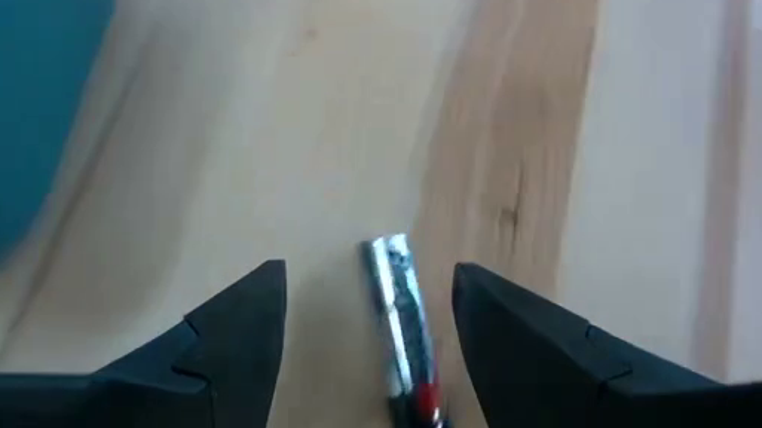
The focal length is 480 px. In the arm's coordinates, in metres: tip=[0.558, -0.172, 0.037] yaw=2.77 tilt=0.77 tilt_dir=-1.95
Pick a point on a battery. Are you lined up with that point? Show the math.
Battery: pixel (418, 413)
Spot straight below the gripper: (367, 303)
Offset right in the image ≈ 0.011 m
Offset up in the image ≈ -0.026 m
Image right, in the arm's axes = (cos(yaw), sin(yaw)) = (cos(2.77), sin(2.77)) = (-0.932, 0.363)
Image up, in the arm's axes = (-sin(yaw), cos(yaw)) = (-0.363, -0.932)
Move = offset right * image right + offset up * image up = 0.011 * (-0.932, 0.363) + (-0.026) * (-0.363, -0.932) = (-0.001, 0.028) m
New position = tip + move = (0.558, -0.172) + (-0.001, 0.028) = (0.557, -0.144) m
Length of the move = sqrt((-0.001)^2 + 0.028^2) = 0.028 m
Lined up (within 0.02 m)? 0.028 >= 0.02, so no
